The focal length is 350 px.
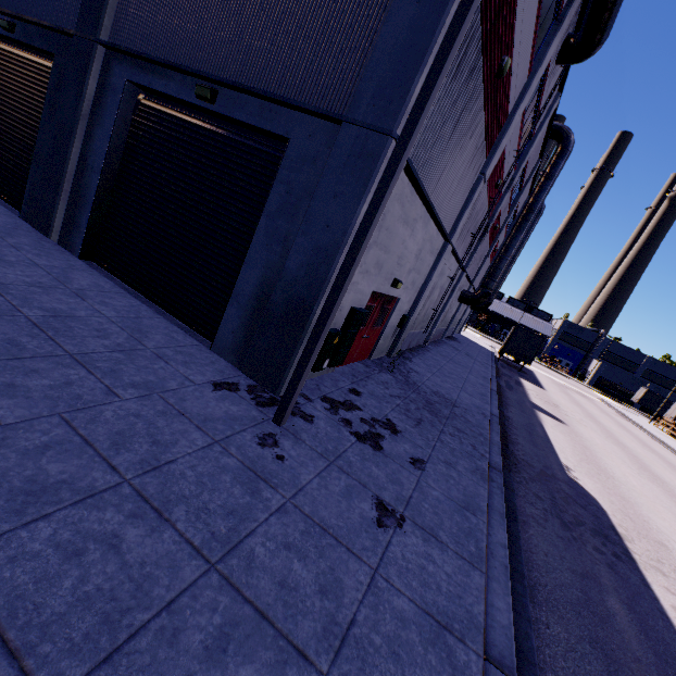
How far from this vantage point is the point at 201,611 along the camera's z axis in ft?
8.96

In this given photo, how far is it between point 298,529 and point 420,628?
4.98ft

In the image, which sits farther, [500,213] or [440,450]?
[500,213]

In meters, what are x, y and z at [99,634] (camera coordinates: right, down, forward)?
(-1.60, 1.99, 2.35)

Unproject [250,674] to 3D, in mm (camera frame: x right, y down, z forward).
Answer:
(-625, 2411, 2490)

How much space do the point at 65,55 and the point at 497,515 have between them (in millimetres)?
14551

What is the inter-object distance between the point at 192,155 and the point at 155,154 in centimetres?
119

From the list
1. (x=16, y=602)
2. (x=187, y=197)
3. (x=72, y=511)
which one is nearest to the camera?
(x=16, y=602)

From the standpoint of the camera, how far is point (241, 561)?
3.25m

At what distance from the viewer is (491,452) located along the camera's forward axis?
346 inches

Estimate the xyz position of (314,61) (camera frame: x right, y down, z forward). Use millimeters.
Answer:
(-411, -4931, 6225)

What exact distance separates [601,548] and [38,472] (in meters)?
9.70

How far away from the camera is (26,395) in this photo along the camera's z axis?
13.1 feet

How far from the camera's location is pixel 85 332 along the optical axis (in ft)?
19.0

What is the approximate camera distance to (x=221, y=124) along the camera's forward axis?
7.65m

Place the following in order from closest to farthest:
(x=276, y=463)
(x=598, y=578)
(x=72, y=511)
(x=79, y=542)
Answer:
1. (x=79, y=542)
2. (x=72, y=511)
3. (x=276, y=463)
4. (x=598, y=578)

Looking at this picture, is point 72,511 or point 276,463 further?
point 276,463

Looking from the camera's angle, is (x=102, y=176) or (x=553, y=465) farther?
(x=553, y=465)

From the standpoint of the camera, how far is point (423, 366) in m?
15.1

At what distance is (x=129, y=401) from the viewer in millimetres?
4666

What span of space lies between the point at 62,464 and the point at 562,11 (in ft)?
56.3

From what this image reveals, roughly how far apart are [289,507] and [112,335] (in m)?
4.38

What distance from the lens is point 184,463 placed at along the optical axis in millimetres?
4068
